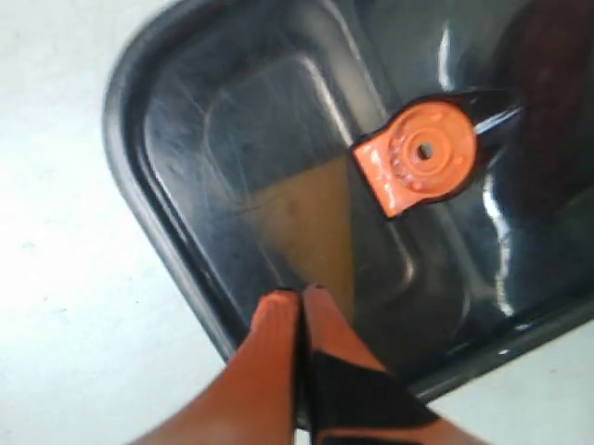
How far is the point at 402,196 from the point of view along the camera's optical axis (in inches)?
6.76

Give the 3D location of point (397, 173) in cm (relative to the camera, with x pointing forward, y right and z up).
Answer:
(17.0, 3.8, 1.0)

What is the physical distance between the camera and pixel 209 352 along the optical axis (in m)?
0.23

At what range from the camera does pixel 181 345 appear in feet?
0.76

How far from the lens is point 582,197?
0.21 meters

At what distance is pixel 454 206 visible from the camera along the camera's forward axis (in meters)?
0.21

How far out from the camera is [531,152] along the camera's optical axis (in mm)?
207

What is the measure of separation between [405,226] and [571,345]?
0.11 m

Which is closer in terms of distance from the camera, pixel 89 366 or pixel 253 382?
pixel 253 382

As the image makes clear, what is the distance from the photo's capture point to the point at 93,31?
213 millimetres

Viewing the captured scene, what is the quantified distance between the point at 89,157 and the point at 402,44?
157mm

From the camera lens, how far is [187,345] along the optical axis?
23.2cm

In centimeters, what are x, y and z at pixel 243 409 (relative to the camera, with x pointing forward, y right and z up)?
(6.7, -0.8, -3.0)

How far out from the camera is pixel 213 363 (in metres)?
0.23

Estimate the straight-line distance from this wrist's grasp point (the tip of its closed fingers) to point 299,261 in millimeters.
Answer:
101

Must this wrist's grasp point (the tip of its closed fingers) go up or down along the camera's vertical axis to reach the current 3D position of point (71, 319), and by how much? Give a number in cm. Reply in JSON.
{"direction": "down", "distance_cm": 2.7}

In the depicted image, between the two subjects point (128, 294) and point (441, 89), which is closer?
point (441, 89)

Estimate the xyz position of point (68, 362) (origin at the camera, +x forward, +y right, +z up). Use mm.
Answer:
(235, -115, -81)

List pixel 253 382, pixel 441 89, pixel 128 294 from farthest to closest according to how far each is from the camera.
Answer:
pixel 128 294
pixel 441 89
pixel 253 382

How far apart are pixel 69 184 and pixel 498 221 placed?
205 millimetres

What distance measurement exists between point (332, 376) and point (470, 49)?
17.9 cm

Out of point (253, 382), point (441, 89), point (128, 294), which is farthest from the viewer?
point (128, 294)

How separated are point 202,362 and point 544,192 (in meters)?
0.18

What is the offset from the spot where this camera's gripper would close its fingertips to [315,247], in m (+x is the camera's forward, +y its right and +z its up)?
(0.101, 0.008, 0.009)

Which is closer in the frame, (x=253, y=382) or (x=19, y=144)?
(x=253, y=382)

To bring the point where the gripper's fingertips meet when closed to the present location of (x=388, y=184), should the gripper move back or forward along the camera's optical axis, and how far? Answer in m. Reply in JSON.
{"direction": "forward", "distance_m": 0.054}
